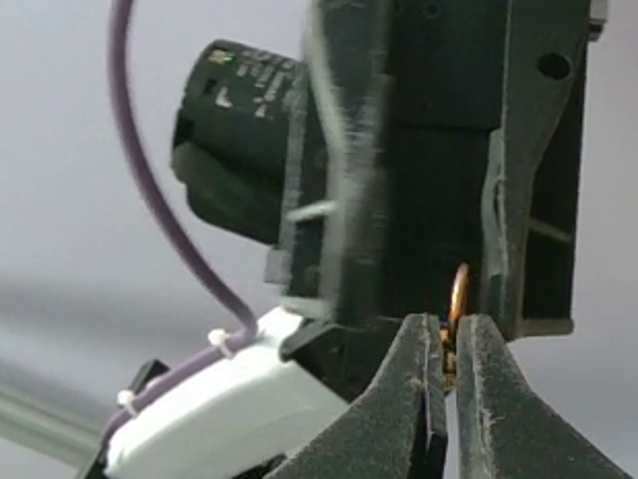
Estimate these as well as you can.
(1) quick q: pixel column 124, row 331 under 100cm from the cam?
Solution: yes
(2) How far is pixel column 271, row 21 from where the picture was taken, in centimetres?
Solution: ~71.8cm
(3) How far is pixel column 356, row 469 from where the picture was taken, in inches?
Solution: ~3.3in
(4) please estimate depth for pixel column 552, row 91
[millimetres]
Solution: ~200mm
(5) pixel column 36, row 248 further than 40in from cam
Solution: no
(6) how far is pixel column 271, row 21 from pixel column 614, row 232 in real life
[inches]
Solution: ~12.7in
